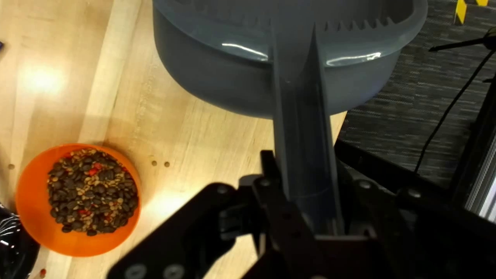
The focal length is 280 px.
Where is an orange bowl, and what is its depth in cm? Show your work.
Position in the image: (33, 205)
Edge pixels: (68, 255), (88, 144)
Span in the image = √((88 − 68)² + (255 − 144)²) = 113 px
Real span ≈ 11.8 cm
Distance from the camera = focal length × real span / span in the image = 280 × 11.8 / 113 = 29.2 cm
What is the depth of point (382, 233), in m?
0.088
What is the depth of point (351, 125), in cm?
145.4
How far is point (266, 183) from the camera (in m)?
0.126
